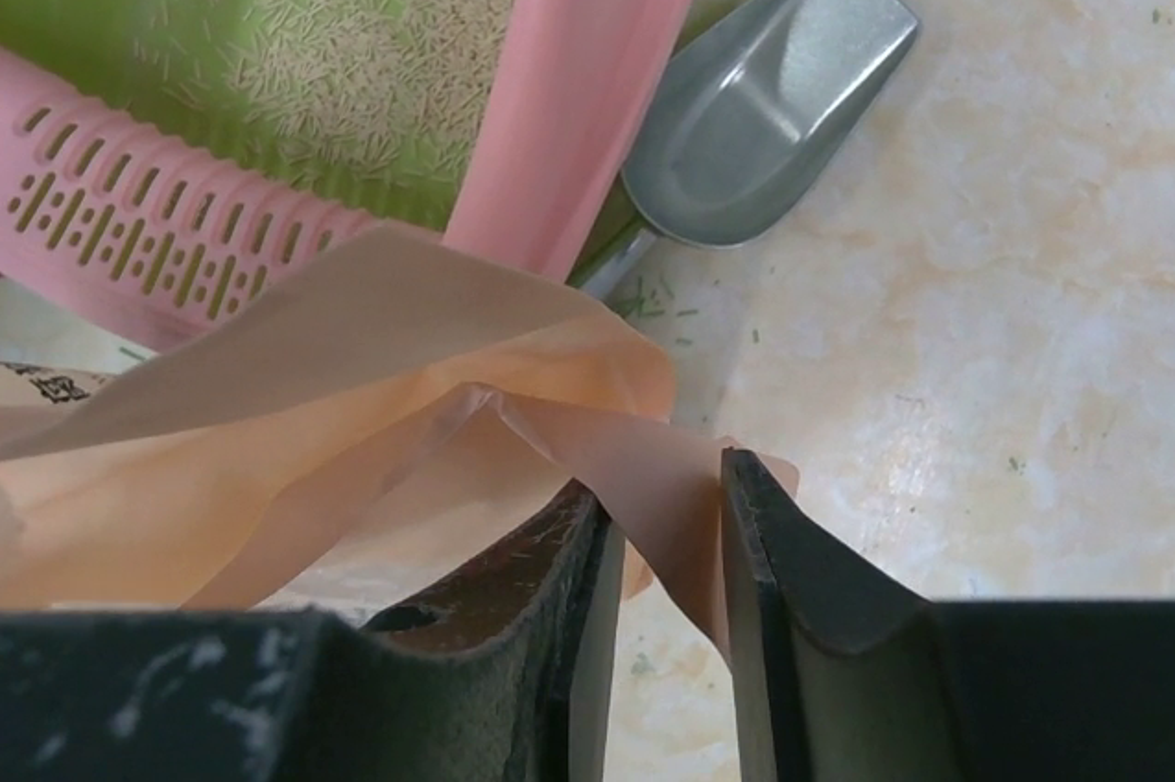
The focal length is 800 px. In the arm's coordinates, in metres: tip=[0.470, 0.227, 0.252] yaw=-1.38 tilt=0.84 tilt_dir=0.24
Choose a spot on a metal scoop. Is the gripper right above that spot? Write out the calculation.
Metal scoop: at (770, 85)
Where the gripper would land: (676, 460)
Error right in the image ≈ 0.026 m
Error up in the image ≈ 0.131 m
Image right, in the arm's axes = (cos(yaw), sin(yaw)) = (cos(-1.38), sin(-1.38)) = (0.190, -0.982)
Image up, in the arm's axes = (-sin(yaw), cos(yaw)) = (0.982, 0.190)
Move = error right * image right + error up * image up = 0.026 * (0.190, -0.982) + 0.131 * (0.982, 0.190) = (0.134, -0.001) m
Goal = tip + move = (0.470, 0.227) + (0.134, -0.001) = (0.604, 0.226) m
Length of the move = sqrt(0.134^2 + (-0.001)^2) = 0.134 m
Lined up (within 0.02 m)? 0.134 >= 0.02, so no
